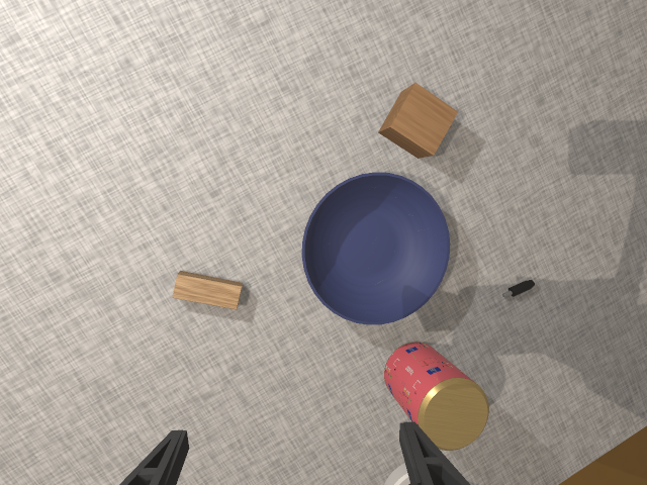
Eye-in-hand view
<question>The block at (207, 290) — depth? Measure in m.</question>
<answer>0.443</answer>
<question>Determine whether the bowl at (375, 249) is located at a distance greater than 1 m from the camera.</question>
<answer>No.</answer>
<question>Could you estimate how far the can at (437, 395) is from the camera? Measure in m.</question>
<answer>0.406</answer>
<question>Find the distance between the plug at (520, 288) and the camera. Measure in m.</question>
<answer>0.520</answer>
<question>What depth would a depth sensor at the camera report for the point at (141, 320)? Measure in m.</question>
<answer>0.456</answer>
